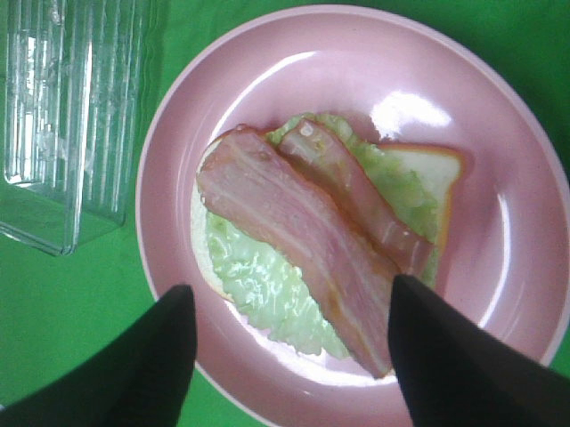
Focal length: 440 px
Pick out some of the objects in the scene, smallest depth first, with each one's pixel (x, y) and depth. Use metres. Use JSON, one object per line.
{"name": "white bread slice", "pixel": [437, 169], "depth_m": 0.185}
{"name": "bacon slice", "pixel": [312, 149], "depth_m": 0.192}
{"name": "pink plate", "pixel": [505, 267], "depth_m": 0.193}
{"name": "bacon slice", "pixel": [244, 181], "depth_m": 0.210}
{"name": "green lettuce leaf", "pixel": [263, 286], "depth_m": 0.221}
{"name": "clear plastic container", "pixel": [72, 67], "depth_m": 0.282}

